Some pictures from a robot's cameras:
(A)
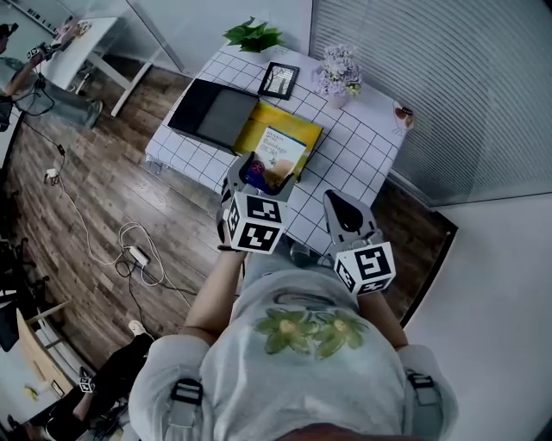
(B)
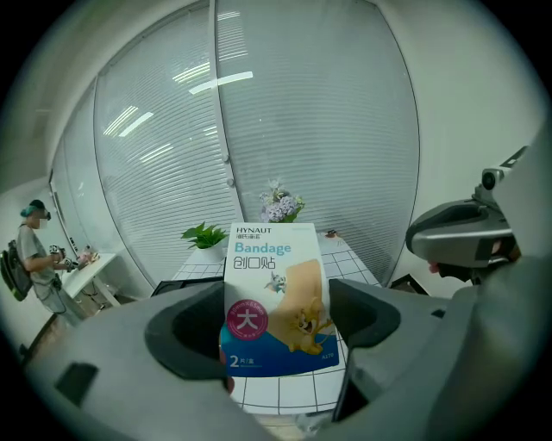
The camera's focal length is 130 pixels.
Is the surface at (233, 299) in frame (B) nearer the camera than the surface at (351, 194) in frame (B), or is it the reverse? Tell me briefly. The nearer one is the surface at (233, 299) in frame (B).
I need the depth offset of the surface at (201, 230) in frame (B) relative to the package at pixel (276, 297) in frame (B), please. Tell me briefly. About 39.0 cm.
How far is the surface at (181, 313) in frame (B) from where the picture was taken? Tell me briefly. Around 4.4 cm.
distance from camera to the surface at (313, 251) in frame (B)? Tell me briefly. Looks like 10.9 cm.
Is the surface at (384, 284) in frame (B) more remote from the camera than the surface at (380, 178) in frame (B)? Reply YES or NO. YES.
